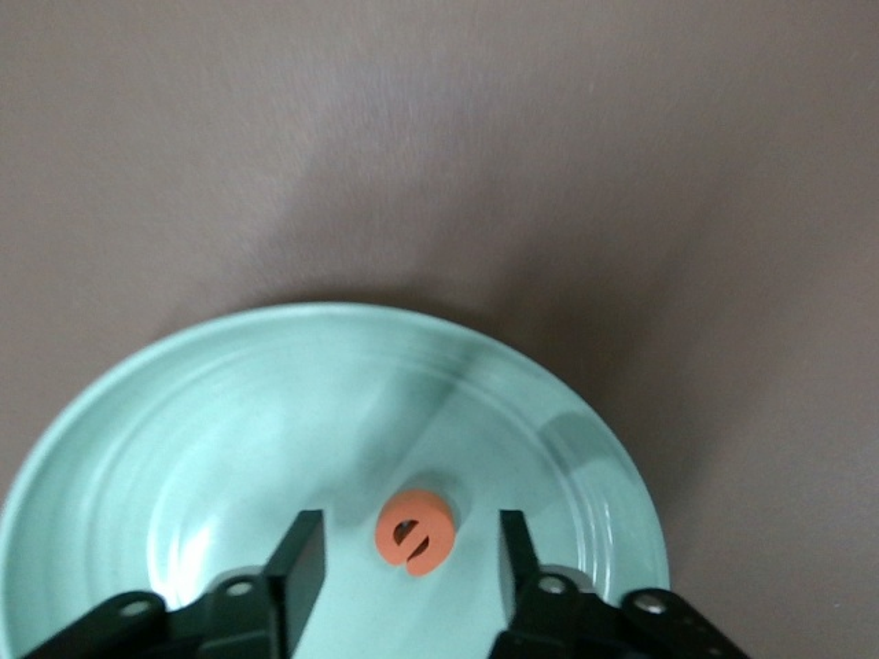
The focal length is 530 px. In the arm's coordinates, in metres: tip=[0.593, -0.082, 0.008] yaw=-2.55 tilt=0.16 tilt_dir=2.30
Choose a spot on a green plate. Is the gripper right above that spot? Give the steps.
Green plate: at (166, 483)
Where the gripper would land: (410, 528)
Gap right in the image ~ -0.076 m
Gap up in the image ~ 0.015 m
Image right, in the arm's axes = (cos(yaw), sin(yaw)) = (cos(-2.55), sin(-2.55)) = (-0.830, -0.558)
Image up, in the arm's axes = (-sin(yaw), cos(yaw)) = (0.558, -0.830)
Move = gap right * image right + gap up * image up = -0.076 * (-0.830, -0.558) + 0.015 * (0.558, -0.830) = (0.071, 0.030) m
Target = tip + move = (0.593, -0.082) + (0.071, 0.030) = (0.664, -0.052) m
Distance to move = sqrt(0.071**2 + 0.030**2) = 0.077 m
Lined up (within 0.02 m)? 0.077 >= 0.02, so no
